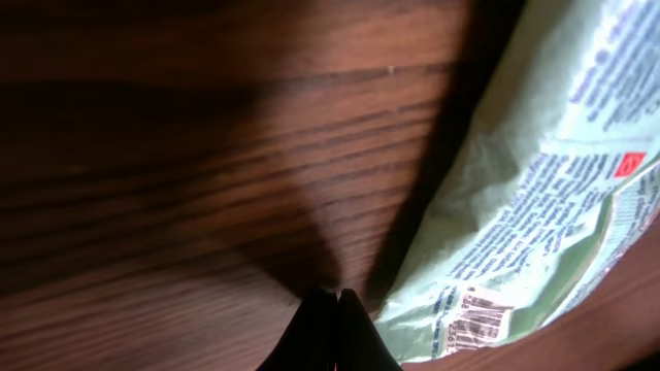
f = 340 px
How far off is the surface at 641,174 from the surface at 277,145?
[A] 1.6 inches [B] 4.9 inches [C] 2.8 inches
[C]
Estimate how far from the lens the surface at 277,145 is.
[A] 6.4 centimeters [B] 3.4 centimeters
[A]
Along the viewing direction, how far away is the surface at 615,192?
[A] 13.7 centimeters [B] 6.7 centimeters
[B]
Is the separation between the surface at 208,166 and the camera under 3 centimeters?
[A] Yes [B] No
[B]
